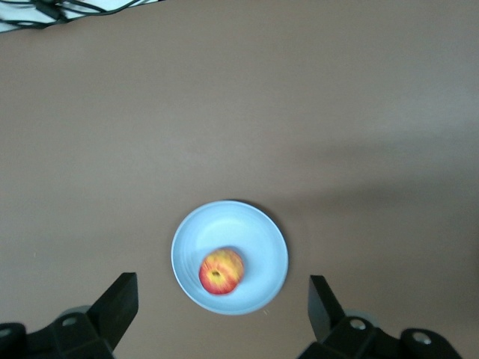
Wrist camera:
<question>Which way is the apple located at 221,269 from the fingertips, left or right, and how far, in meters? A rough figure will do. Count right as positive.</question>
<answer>-0.02</answer>
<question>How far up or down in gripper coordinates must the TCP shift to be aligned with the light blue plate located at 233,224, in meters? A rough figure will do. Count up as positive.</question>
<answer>-0.04</answer>
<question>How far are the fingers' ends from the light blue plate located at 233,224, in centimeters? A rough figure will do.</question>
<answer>34</answer>
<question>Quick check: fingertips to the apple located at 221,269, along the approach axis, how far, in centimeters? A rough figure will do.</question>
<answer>28</answer>
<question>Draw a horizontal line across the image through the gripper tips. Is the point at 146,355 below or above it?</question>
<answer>below</answer>
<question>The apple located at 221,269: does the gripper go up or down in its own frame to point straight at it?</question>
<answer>down</answer>
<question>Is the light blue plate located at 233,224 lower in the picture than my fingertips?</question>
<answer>no</answer>
